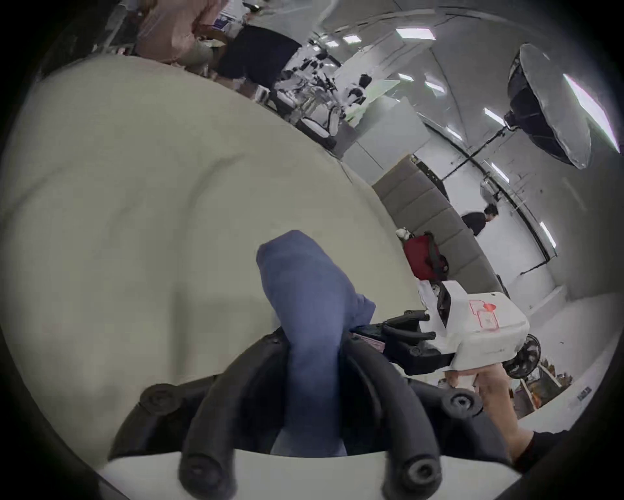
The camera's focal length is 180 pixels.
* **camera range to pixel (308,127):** 2399 mm
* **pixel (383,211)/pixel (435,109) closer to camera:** Pixel (383,211)
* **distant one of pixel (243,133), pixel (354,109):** Pixel (354,109)
